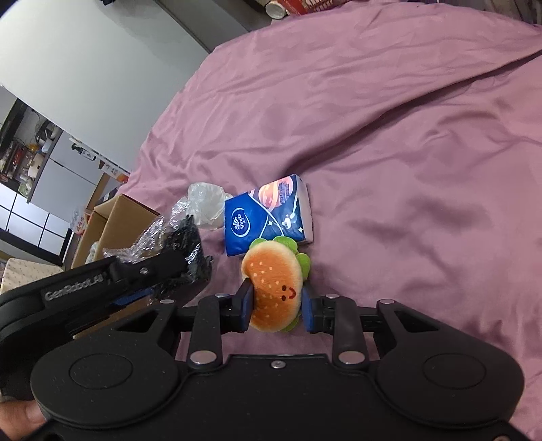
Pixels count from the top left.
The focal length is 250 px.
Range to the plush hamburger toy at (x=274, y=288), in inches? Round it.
5 in
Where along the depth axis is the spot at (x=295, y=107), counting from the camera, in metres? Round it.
0.25 m
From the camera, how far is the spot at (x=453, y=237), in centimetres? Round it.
12 cm
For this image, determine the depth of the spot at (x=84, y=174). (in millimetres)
1901 mm
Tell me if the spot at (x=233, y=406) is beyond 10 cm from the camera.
no
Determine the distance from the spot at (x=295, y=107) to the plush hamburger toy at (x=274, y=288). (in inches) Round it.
8 in
